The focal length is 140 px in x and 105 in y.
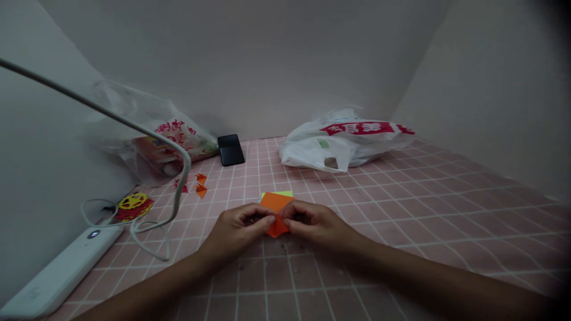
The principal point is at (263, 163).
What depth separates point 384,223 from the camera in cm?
25.1

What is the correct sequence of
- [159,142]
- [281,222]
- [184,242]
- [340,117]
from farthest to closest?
[340,117] > [159,142] > [184,242] > [281,222]

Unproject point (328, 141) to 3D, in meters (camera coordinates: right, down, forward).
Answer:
(0.156, -0.069, 0.334)

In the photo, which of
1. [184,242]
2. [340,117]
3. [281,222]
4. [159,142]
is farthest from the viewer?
[340,117]

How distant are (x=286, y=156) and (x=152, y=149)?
0.36m

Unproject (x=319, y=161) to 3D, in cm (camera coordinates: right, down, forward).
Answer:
(12.5, -0.6, 30.9)

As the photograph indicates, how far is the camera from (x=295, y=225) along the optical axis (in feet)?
0.66

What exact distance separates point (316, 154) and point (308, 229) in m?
0.20

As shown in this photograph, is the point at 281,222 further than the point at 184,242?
No

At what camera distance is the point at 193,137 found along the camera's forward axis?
0.42m

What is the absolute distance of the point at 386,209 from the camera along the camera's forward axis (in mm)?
271

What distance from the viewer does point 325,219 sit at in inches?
7.46

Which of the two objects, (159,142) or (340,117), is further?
(340,117)

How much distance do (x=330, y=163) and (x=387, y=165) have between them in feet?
0.50

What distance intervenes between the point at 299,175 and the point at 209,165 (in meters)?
0.32

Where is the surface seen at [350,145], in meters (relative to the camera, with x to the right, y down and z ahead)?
(0.227, -0.061, 0.364)

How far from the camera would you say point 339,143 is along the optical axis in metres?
0.33

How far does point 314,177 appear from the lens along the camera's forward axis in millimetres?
369

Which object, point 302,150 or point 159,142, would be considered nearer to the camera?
point 302,150

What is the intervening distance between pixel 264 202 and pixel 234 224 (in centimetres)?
12.3

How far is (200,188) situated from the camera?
0.38 meters

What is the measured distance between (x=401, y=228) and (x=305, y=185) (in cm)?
19.1

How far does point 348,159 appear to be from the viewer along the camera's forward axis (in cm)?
30.6
